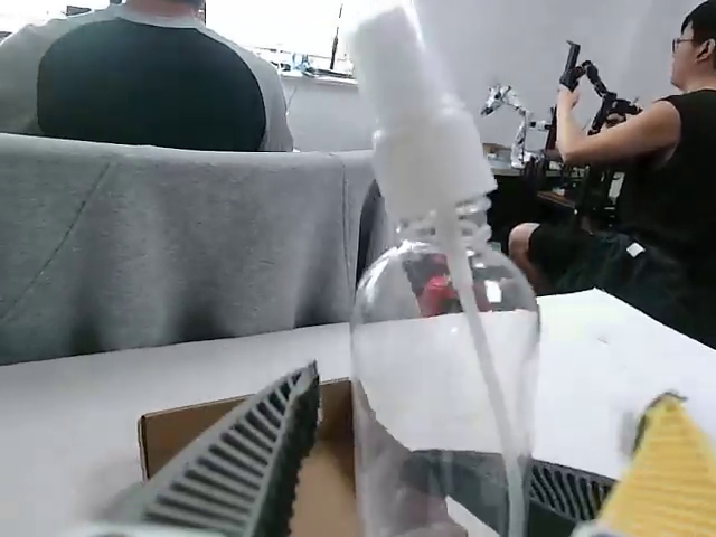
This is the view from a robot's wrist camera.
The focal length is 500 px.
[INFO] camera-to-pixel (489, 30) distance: 244 centimetres
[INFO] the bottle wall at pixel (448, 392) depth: 10 centimetres
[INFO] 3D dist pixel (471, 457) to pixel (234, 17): 230 centimetres
